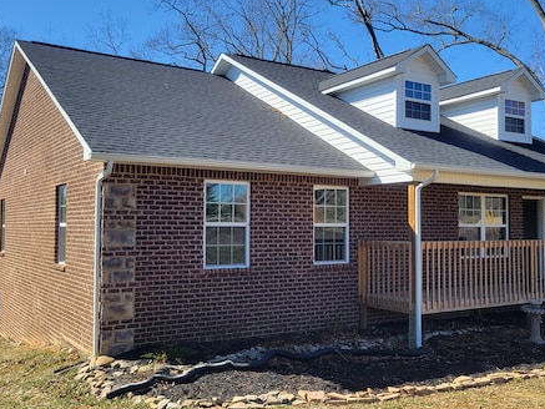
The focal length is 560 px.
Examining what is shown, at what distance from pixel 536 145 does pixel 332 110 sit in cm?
694

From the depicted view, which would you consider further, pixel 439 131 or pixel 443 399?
pixel 439 131

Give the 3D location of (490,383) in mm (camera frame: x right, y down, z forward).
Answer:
(3035, 2489, 7571)

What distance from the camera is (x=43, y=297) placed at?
37.3ft

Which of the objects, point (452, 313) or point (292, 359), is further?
point (452, 313)

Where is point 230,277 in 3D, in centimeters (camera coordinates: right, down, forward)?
(-69, 120, 928)

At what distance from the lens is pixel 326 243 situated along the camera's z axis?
1044cm

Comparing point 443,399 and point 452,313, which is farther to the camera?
point 452,313

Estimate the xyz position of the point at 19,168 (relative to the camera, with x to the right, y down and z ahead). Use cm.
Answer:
(-609, -86, 1392)

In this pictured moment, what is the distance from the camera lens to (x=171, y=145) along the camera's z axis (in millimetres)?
8847

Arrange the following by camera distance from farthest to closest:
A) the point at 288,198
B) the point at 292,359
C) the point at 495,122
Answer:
the point at 495,122
the point at 288,198
the point at 292,359

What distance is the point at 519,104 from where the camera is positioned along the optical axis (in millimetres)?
14729

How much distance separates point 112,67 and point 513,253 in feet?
31.7

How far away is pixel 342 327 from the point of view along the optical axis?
10.4 metres

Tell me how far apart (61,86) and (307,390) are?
731cm

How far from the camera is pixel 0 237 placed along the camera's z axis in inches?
628

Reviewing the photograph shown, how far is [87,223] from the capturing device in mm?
8932

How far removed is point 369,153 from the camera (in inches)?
412

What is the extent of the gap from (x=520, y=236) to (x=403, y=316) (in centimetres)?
418

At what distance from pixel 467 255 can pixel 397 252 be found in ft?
4.96

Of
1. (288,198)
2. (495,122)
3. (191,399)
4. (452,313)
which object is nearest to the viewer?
(191,399)

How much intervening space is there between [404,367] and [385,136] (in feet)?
15.4

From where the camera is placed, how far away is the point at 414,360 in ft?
28.3
